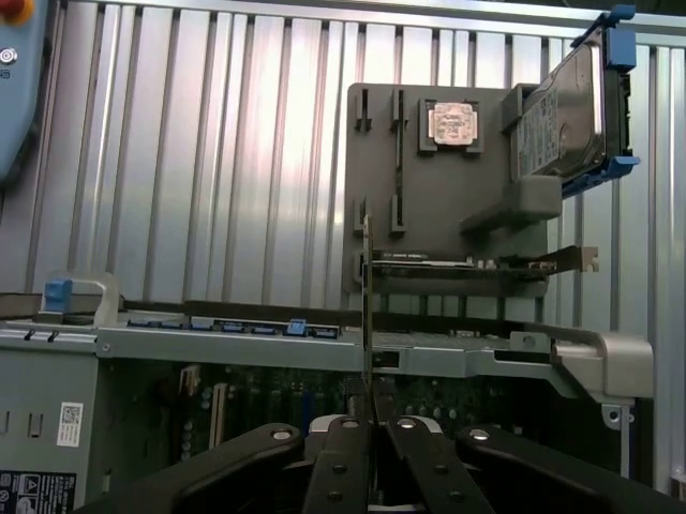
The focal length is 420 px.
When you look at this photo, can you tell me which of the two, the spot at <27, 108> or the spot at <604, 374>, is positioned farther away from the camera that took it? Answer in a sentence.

For the spot at <27, 108> versus the spot at <604, 374>, the deeper object is the spot at <27, 108>.

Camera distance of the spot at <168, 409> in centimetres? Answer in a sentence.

The depth of the spot at <168, 409> is 35.1 centimetres.

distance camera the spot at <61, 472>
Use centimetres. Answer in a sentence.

The photo places the spot at <61, 472> at a depth of 24.9 centimetres.

